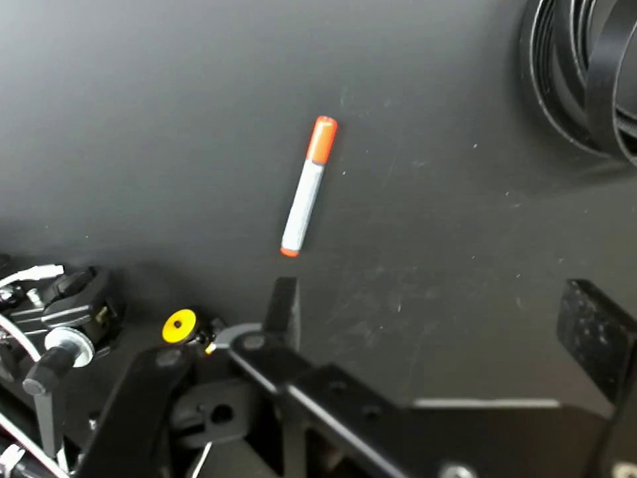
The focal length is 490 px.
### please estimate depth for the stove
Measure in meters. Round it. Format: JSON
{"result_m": null}

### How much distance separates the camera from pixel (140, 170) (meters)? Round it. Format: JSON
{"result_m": 0.43}

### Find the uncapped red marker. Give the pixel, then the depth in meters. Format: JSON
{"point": null, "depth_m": null}

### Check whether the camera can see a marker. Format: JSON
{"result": true}

